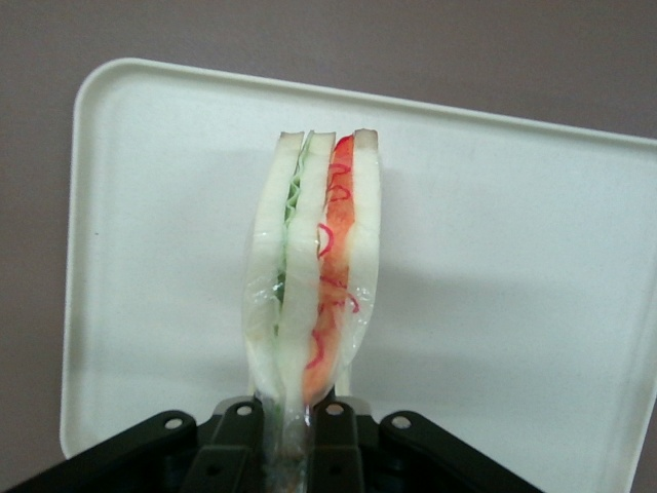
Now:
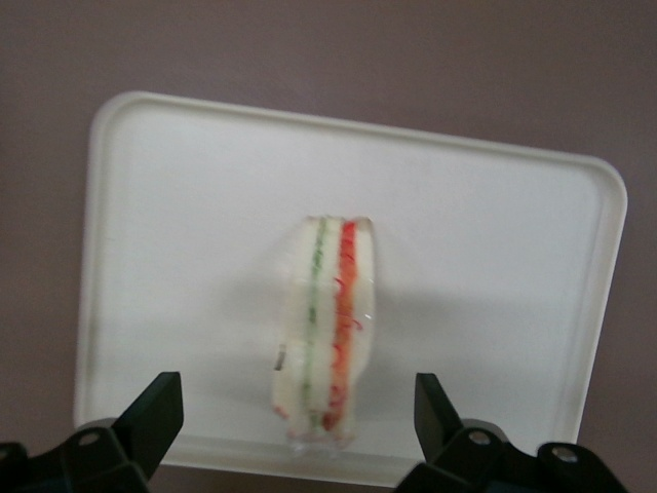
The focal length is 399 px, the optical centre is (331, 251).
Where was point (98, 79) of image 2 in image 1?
[80, 42]
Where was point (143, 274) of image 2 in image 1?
[136, 274]
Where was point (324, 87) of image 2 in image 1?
[350, 54]
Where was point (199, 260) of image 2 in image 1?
[201, 258]
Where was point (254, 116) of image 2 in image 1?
[265, 88]
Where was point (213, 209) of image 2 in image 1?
[217, 198]
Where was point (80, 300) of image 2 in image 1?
[64, 303]
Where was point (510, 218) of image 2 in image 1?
[567, 212]
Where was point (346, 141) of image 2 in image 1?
[375, 119]
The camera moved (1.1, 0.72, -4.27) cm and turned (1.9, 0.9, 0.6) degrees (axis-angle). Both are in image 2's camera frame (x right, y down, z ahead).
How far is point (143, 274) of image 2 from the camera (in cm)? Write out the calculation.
In image 1: (136, 274)
Lens distortion: small
Without the rotation = (136, 274) rotated by (-1.9, -0.9, -0.6) degrees = (128, 290)
Disparity in y = 290 − 274 = 16 px
Pixels from centre = 290 − 251 = 39 px
Depth = (focal length × move down − pixels from centre × move ahead) / disparity = (399 × 0.72 − 39 × (-4.27)) / 16 = (287.28 − (-166.53)) / 16 = 453.81 / 16 = 28.4 cm
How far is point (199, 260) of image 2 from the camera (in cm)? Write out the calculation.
In image 1: (201, 258)
Lens distortion: small
Without the rotation = (201, 258) rotated by (-1.9, -0.9, -0.6) degrees = (194, 273)
Disparity in y = 273 − 260 = 13 px
Pixels from centre = 273 − 251 = 22 px
Depth = (focal length × move down − pixels from centre × move ahead) / disparity = (399 × 0.72 − 22 × (-4.27)) / 13 = (287.28 − (-93.94)) / 13 = 381.22 / 13 = 29.3 cm
